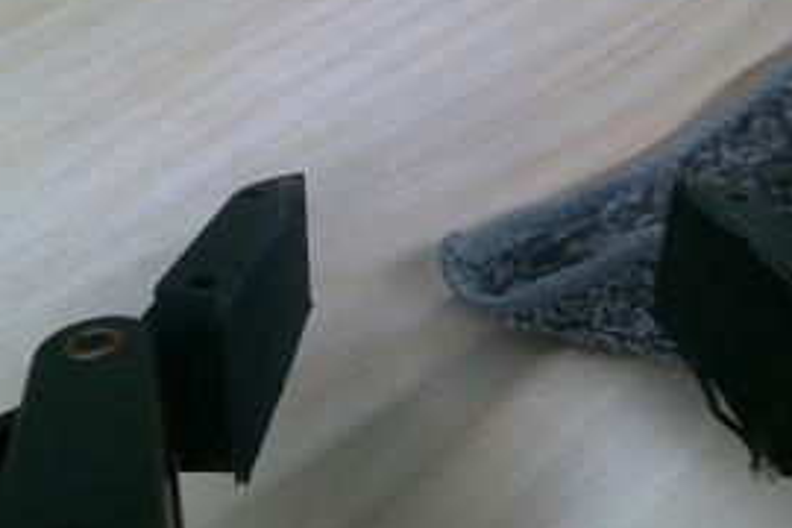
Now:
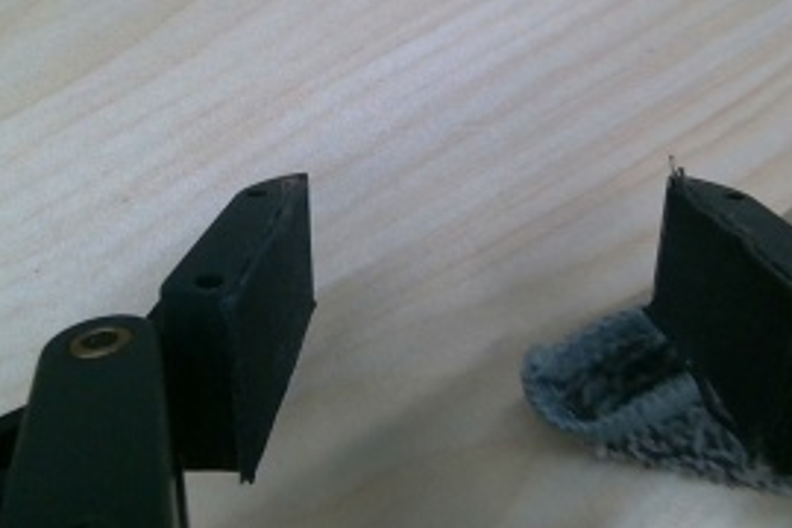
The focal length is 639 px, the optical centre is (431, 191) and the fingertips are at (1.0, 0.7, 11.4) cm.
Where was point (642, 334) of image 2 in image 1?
[546, 228]
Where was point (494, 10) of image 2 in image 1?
out of view
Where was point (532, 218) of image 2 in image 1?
[448, 139]
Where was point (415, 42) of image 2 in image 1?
out of view
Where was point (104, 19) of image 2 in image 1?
out of view
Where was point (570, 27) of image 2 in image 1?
out of view
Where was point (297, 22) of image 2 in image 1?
out of view
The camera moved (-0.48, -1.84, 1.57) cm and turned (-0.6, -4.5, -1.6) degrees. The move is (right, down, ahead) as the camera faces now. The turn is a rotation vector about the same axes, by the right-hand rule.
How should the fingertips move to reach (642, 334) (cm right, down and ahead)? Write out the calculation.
Match in image 1: (546, 228)
Lens distortion: small
With the camera's turn undone = (546, 228) rotated by (0.6, 4.5, 1.6) degrees = (598, 226)
Shift in y = 226 − 334 = -108 px
Pixels from centre = 226 − 191 = 35 px
Depth = (focal length × move down − pixels from centre × move ahead) ÷ shift = (639 × (-1.84) − 35 × 1.57) ÷ (-108) = (-1175.76 − 54.95) ÷ (-108) = -1230.71 ÷ (-108) = 11.4 cm
Right of the camera = (x − centre x) × depth ÷ focal length = (642 − 431) × 11.4 ÷ 639 = 3.8 cm
Down from the camera = (y − centre y) × depth ÷ focal length = (334 − 191) × 11.4 ÷ 639 = 2.6 cm
From the fingertips = (right, down, depth) − fingertips = (3.8, 2.6, 11.4) − (1.0, 0.7, 11.4) = (2.8, 1.9, 0.0) cm
Between the fingers? maybe
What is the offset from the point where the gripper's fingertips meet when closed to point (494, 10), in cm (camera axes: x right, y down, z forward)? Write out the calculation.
Match in image 1: out of view, so can't triangulate
Depth ≈ 14.7 cm
Right of the camera = (x − centre x) × depth ÷ focal length = (494 − 431) × 14.7 ÷ 639 = 1.4 cm
Down from the camera = (y − centre y) × depth ÷ focal length = (10 − 191) × 14.7 ÷ 639 = -4.2 cm
From the fingertips = (right, down, depth) − fingertips = (1.4, -4.2, 14.7) − (1.0, 0.7, 11.4) = (0.4, -4.9, 3.3) cm
Between the fingers? no
